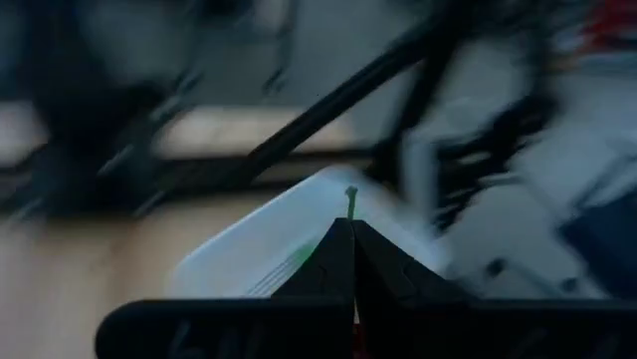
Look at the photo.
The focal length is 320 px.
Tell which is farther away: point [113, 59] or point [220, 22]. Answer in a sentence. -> Of point [113, 59] and point [220, 22], the one with the larger depth is point [220, 22].
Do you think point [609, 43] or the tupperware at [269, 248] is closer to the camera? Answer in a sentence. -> Weighing point [609, 43] against the tupperware at [269, 248] for camera distance, the nearer is the tupperware at [269, 248].
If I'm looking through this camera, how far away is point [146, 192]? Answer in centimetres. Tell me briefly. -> The range from the camera to point [146, 192] is 33.6 cm.
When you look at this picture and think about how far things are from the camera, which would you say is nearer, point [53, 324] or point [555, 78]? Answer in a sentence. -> Between point [53, 324] and point [555, 78], the one closer to the camera is point [53, 324].
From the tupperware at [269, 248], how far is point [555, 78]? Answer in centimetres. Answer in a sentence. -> The distance separating the tupperware at [269, 248] and point [555, 78] is roughly 47.4 cm.
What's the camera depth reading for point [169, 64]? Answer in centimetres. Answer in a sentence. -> Seen from the camera, point [169, 64] lies at a depth of 198.1 cm.
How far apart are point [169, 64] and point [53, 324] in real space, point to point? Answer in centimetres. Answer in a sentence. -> A straight line from point [169, 64] to point [53, 324] would be 205.5 cm long.
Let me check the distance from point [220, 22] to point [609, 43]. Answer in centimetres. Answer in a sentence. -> The direct distance between point [220, 22] and point [609, 43] works out to 354.7 cm.
